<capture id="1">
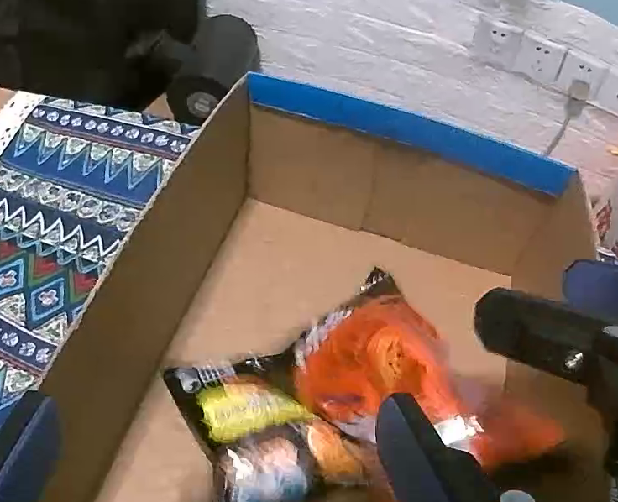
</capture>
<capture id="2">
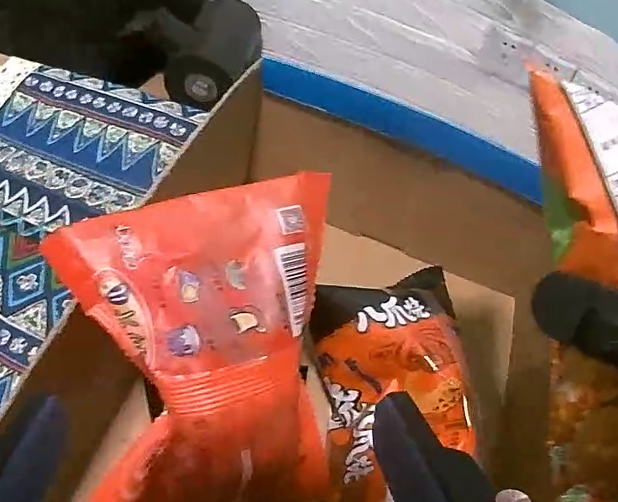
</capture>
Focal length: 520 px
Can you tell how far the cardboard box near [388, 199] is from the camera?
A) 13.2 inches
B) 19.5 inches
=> A) 13.2 inches
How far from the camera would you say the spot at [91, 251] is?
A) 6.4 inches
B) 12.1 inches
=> A) 6.4 inches
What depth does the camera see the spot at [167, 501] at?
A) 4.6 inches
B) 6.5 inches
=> B) 6.5 inches
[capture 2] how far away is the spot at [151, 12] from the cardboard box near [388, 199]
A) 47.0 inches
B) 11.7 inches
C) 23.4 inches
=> C) 23.4 inches
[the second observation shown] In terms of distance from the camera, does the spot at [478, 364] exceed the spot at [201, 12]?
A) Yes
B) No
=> B) No
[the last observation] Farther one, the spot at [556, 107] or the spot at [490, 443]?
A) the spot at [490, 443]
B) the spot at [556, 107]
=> A) the spot at [490, 443]
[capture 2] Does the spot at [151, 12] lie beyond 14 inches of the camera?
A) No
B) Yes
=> B) Yes
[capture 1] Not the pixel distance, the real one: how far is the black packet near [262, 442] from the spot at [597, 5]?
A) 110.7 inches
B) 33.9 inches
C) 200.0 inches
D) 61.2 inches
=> B) 33.9 inches
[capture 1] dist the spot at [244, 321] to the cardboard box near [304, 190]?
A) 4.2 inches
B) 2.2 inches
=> A) 4.2 inches
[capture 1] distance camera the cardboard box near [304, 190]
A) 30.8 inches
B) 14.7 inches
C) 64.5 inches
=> B) 14.7 inches
